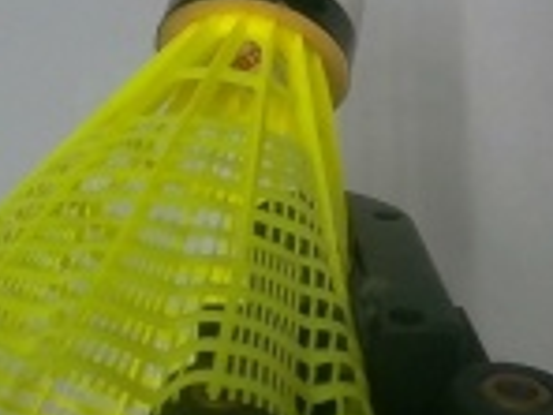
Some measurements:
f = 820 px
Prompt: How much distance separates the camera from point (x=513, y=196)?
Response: 18.1 cm.

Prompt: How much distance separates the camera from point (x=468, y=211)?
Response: 18.2 cm.

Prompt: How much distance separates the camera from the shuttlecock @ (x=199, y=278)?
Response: 7.8 cm.

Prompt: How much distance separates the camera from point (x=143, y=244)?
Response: 7.7 cm.

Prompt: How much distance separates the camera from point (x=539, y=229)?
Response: 18.0 cm.

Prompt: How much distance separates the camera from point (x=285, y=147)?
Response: 8.1 cm.

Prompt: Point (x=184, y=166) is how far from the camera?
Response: 7.9 cm.

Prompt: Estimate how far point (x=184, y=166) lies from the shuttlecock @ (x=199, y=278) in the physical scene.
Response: 1.1 cm.

